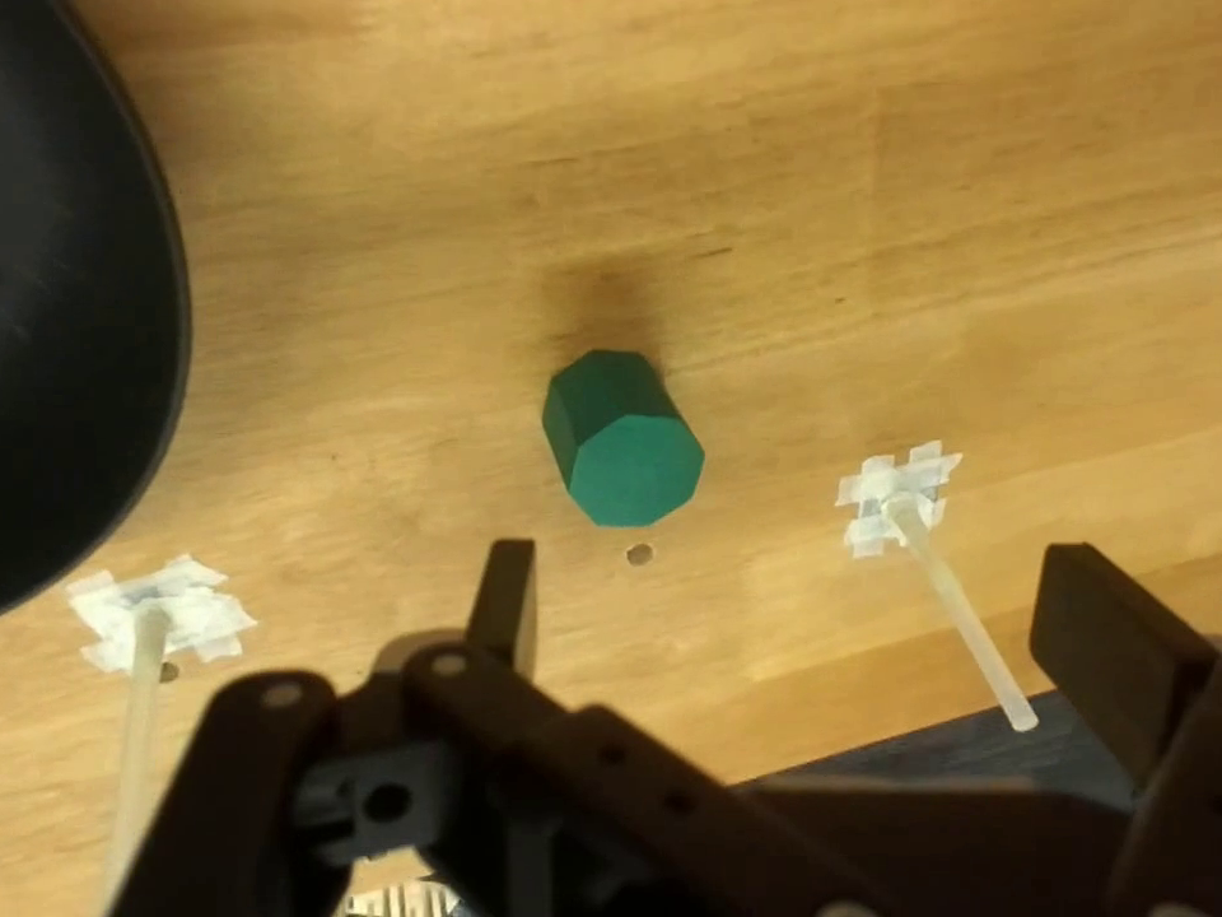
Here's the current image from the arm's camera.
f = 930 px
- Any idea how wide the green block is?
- Roughly 36 mm.
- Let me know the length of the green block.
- Roughly 51 mm.
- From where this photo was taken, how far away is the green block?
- Roughly 253 mm.
